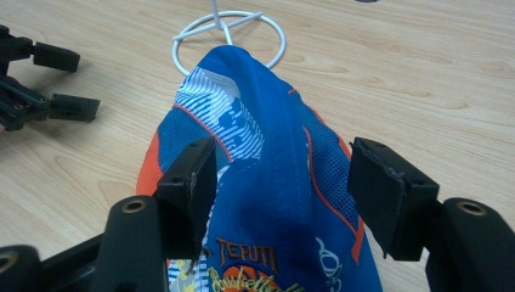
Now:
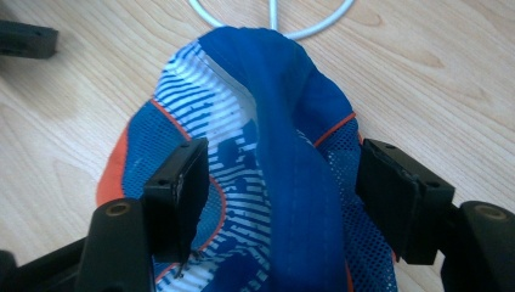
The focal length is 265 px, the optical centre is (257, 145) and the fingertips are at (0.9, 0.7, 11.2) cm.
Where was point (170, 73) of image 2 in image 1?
[182, 92]
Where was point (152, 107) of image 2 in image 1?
[176, 108]
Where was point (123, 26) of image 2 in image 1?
[140, 94]
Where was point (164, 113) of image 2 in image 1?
[185, 111]
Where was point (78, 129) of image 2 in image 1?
[115, 158]
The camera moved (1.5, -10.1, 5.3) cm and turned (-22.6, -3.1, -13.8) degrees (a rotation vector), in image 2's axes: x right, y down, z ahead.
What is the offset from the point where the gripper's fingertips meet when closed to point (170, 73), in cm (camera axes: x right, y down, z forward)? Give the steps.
In image 1: (182, 92)
Lens distortion: small
Without the rotation = (182, 92) rotated by (22.6, 3.1, 13.8) degrees = (216, -50)
Parallax in y = -50 − 73 = -123 px
Pixels from centre = -50 − 145 = -195 px
Depth = (focal length × move down − pixels from centre × move ahead) / parallax = (265 × (-10.1) − (-195) × 5.3) / (-123) = (-2676.5 − (-1033.5)) / (-123) = -1643 / (-123) = 13.4 cm
Right of the camera = (x − centre x) × depth / focal length = (170 − 257) × 13.4 / 265 = -4.4 cm
Down from the camera = (y − centre y) × depth / focal length = (73 − 145) × 13.4 / 265 = -3.6 cm
Offset = (right, down, depth) − fingertips = (-4.4, -3.6, 13.4) − (0.9, 0.7, 11.2) = (-5.3, -4.3, 2.2) cm
Between the fingers? no
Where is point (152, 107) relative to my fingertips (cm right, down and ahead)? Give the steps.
In image 1: (176, 108)
Lens distortion: small
Without the rotation = (176, 108) rotated by (22.6, 3.1, 13.8) degrees = (206, -30)
Parallax in y = -30 − 107 = -137 px
Pixels from centre = -30 − 145 = -175 px
Depth = (focal length × move down − pixels from centre × move ahead) / parallax = (265 × (-10.1) − (-175) × 5.3) / (-137) = (-2676.5 − (-927.5)) / (-137) = -1749 / (-137) = 12.8 cm
Right of the camera = (x − centre x) × depth / focal length = (152 − 257) × 12.8 / 265 = -5.1 cm
Down from the camera = (y − centre y) × depth / focal length = (107 − 145) × 12.8 / 265 = -1.8 cm
Offset = (right, down, depth) − fingertips = (-5.1, -1.8, 12.8) − (0.9, 0.7, 11.2) = (-6.0, -2.5, 1.6) cm
Between the fingers? no
